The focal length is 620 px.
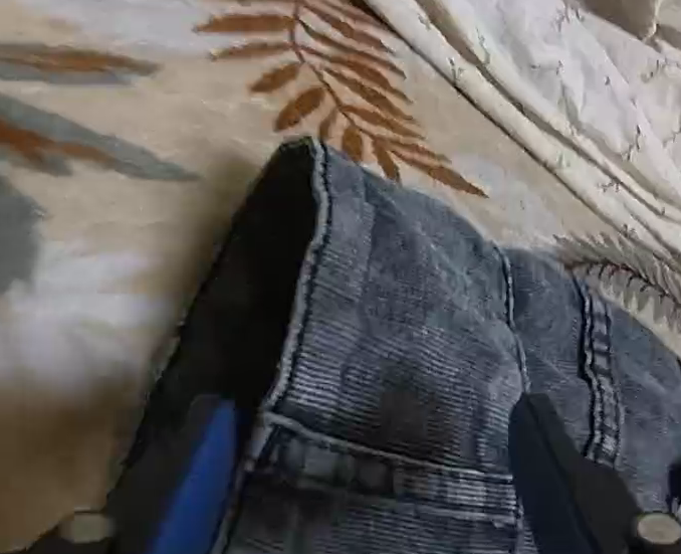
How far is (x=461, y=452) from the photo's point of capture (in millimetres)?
132

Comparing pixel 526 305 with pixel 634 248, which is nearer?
pixel 526 305

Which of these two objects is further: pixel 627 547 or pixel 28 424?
pixel 28 424

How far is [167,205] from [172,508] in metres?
0.116

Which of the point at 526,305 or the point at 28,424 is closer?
the point at 28,424

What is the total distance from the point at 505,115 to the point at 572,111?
0.051 metres

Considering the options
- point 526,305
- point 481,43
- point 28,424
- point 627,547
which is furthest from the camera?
point 481,43

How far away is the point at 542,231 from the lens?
0.303 m

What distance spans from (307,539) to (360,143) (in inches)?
6.87

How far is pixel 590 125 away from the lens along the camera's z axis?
342 millimetres

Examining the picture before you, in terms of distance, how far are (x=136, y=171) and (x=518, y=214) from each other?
193 millimetres

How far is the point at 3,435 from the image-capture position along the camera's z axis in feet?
0.403

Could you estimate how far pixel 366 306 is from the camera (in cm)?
14.0

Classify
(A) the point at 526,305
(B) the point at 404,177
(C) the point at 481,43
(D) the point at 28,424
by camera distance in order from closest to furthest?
(D) the point at 28,424 → (A) the point at 526,305 → (B) the point at 404,177 → (C) the point at 481,43

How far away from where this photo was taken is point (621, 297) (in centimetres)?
32.1

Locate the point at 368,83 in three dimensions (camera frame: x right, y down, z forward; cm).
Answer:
(1.2, -8.8, 27.1)

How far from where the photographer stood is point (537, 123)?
332 mm

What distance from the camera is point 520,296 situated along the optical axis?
18.0 centimetres

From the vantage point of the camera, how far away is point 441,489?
0.125 m

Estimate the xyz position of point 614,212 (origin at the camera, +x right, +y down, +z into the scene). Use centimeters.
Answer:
(16.7, -3.8, 34.8)

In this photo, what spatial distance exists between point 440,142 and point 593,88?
12.9 centimetres

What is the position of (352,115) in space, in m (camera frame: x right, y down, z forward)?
(0.005, -0.068, 0.255)

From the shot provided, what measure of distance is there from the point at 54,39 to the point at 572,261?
261mm
